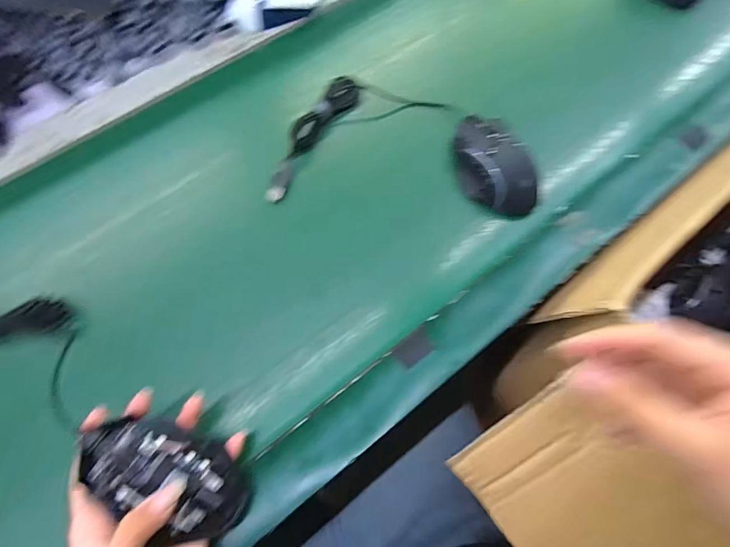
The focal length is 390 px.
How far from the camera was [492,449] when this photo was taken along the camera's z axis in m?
0.341

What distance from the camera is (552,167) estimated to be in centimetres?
104.9

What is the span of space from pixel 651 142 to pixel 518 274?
0.838ft

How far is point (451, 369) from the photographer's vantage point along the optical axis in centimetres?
34.9

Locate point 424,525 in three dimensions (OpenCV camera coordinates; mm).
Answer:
(66, 284, 442)

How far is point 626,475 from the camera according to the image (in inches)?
11.46

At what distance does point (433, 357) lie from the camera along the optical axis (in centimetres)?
35.0

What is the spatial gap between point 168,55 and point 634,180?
560mm

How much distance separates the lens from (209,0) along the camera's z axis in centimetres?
49.3

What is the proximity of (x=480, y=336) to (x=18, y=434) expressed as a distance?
0.410 meters

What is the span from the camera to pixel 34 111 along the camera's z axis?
455 millimetres

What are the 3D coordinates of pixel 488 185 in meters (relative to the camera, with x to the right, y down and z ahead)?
(0.123, -0.087, 0.390)

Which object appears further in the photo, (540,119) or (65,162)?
(540,119)

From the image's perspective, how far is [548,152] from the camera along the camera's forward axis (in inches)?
40.61

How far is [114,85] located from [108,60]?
0.111ft

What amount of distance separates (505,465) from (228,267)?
0.362 meters

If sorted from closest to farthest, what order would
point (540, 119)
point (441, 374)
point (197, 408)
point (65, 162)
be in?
point (197, 408), point (441, 374), point (65, 162), point (540, 119)

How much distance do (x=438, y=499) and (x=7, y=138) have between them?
0.637m

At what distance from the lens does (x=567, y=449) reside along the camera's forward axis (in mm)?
313

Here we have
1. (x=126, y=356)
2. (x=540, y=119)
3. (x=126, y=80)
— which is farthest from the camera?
(x=540, y=119)

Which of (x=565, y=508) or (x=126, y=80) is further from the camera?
(x=126, y=80)

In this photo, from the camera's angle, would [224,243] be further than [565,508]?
Yes

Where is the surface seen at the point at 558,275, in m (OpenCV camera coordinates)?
(0.179, 0.002, 0.363)
